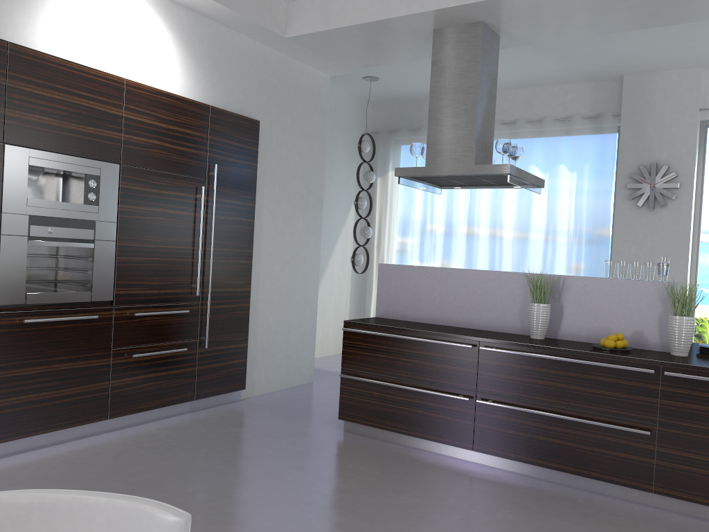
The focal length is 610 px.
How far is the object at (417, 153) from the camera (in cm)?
516.7
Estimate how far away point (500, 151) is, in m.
4.739
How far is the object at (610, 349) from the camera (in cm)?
389.8
